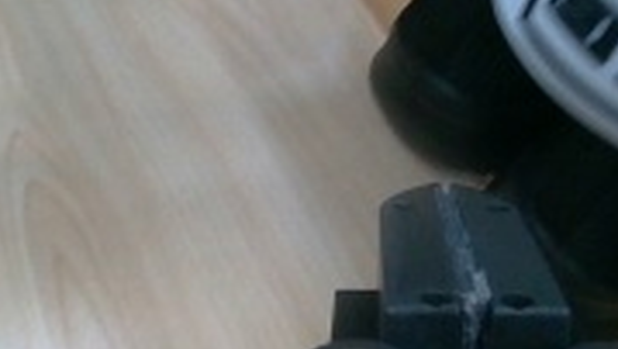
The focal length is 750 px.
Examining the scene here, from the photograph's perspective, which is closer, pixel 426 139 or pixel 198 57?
pixel 426 139

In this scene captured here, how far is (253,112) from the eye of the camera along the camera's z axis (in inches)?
14.02

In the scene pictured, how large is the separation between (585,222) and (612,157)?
25 mm

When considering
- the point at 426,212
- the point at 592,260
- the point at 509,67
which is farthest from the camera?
the point at 509,67

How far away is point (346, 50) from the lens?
37.8cm

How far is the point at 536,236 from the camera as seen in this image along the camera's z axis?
0.874 feet

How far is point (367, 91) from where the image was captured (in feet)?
1.193

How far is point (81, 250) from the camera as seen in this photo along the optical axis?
12.48 inches

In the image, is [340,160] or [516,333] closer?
[516,333]

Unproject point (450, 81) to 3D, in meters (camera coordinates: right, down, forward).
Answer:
(0.056, -0.036, 0.293)

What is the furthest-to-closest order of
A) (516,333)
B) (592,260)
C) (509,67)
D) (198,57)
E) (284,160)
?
(198,57) > (284,160) > (509,67) > (592,260) > (516,333)

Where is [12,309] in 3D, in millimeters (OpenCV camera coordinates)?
(-116, 53, 302)

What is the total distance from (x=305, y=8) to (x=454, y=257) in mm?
316

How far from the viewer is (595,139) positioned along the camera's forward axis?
24.9 cm

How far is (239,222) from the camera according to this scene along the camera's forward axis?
0.324 meters

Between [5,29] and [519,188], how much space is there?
10.21 inches

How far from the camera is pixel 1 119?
1.155 feet

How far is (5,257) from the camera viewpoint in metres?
0.315

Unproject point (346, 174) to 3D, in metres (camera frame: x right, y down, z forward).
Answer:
(0.018, 0.000, 0.338)

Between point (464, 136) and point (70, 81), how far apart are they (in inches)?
7.35

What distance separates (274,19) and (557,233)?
19.3cm

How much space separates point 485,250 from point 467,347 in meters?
0.017

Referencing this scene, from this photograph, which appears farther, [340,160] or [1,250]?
[340,160]
